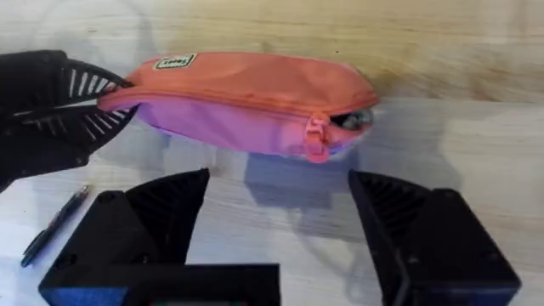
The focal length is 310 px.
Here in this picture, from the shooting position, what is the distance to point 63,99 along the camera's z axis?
0.762ft

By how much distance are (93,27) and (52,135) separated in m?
0.174

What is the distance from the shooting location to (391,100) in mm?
275

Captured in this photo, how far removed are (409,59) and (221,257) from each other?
0.264 m

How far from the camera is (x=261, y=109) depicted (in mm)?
215

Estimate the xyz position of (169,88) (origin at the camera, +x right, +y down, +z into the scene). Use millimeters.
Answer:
(-80, -45, 235)

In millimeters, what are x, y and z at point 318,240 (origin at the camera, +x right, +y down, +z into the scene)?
(41, 89, 299)

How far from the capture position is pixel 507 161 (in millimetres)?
256

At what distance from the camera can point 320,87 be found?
0.219 m

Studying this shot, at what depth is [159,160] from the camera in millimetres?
336

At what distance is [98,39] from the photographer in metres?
0.344

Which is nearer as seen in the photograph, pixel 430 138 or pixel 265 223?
pixel 430 138

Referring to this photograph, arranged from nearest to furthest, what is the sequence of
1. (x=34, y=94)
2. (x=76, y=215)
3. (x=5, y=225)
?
1. (x=34, y=94)
2. (x=76, y=215)
3. (x=5, y=225)

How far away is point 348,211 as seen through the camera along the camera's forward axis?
0.953ft

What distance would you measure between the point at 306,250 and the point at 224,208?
0.092m

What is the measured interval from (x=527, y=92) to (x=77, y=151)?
35.7 cm

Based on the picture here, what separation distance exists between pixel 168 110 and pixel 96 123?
6.1 cm

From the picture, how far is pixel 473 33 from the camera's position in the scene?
25.6 cm

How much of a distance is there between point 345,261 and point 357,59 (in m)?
0.188

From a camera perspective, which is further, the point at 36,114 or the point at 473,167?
the point at 473,167

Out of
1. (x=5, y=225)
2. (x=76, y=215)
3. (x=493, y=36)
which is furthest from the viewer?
(x=5, y=225)

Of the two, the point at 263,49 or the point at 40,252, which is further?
the point at 40,252

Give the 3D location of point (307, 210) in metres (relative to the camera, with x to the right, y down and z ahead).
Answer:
(0.030, 0.060, 0.300)
